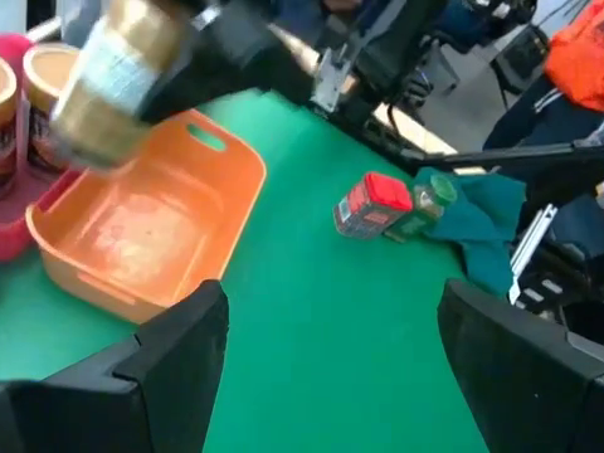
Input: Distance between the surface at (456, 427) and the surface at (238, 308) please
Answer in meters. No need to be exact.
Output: 0.29 m.
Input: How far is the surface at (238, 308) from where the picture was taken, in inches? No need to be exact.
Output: 16 in.
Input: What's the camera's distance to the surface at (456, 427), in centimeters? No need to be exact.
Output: 47 cm.
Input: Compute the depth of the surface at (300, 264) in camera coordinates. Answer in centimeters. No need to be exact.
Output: 48 cm.
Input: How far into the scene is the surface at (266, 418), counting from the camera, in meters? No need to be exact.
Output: 0.36 m.
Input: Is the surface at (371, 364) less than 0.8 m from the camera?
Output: Yes.
